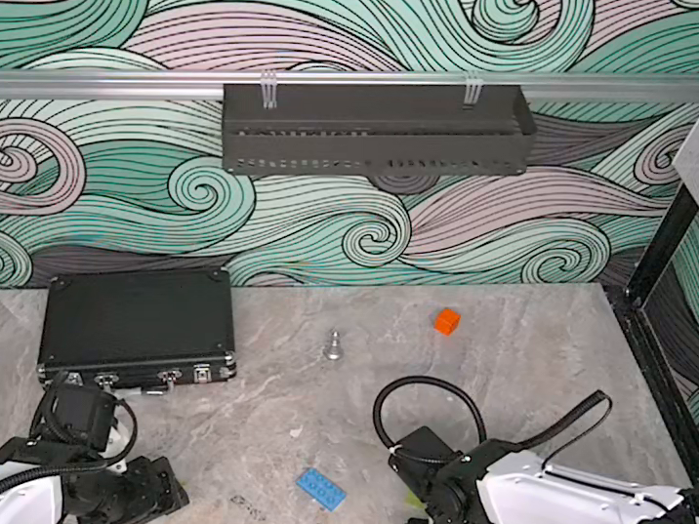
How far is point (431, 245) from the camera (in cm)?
121.5
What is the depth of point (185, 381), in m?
1.09
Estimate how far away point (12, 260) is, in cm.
124.1
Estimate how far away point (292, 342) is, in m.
1.17
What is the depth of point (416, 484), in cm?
77.8
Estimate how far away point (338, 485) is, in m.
0.99
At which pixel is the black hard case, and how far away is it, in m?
(186, 331), 1.105 m
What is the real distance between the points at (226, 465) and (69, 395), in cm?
35.1
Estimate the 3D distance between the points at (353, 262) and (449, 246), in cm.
16.6
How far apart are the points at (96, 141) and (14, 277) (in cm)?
33.9
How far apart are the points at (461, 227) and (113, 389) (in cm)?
62.7
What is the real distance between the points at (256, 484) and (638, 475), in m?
0.55
